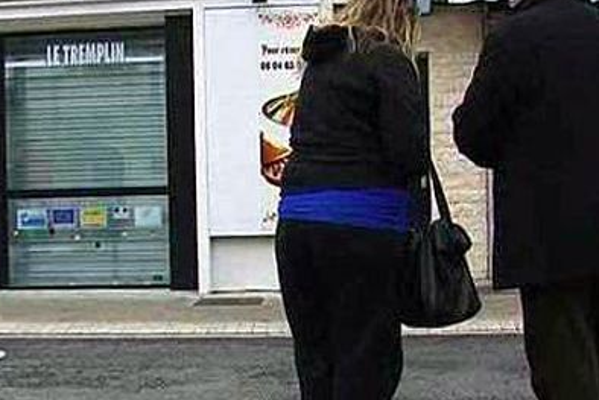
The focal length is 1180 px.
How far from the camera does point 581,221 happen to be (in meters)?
4.12

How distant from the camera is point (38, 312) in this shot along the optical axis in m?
11.3

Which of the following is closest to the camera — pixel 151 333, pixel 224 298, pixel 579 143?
pixel 579 143

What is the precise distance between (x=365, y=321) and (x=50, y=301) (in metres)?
8.16

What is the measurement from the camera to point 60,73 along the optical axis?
1301 cm

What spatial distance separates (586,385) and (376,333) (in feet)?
2.61

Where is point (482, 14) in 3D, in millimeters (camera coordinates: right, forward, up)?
(1928, 12460, 1952)

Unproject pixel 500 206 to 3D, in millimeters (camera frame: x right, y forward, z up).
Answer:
(734, 4302, -22)

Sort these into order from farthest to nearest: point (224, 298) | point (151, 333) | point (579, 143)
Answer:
point (224, 298) → point (151, 333) → point (579, 143)

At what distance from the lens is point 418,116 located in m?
4.38

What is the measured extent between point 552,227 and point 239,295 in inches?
329

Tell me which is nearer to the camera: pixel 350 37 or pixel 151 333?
pixel 350 37

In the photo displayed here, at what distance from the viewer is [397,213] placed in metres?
4.46

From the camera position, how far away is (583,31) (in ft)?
13.7

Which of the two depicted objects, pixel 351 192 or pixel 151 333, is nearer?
pixel 351 192

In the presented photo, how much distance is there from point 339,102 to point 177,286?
845 centimetres

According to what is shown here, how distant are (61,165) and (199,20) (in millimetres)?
2287

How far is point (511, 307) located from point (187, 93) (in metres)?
4.15

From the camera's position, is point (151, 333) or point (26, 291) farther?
point (26, 291)

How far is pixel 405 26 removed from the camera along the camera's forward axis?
4569 mm

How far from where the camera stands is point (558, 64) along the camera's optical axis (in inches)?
163

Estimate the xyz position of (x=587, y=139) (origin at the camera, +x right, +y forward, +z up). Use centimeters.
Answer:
(101, 413, 21)

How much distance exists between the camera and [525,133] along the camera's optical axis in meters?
4.20
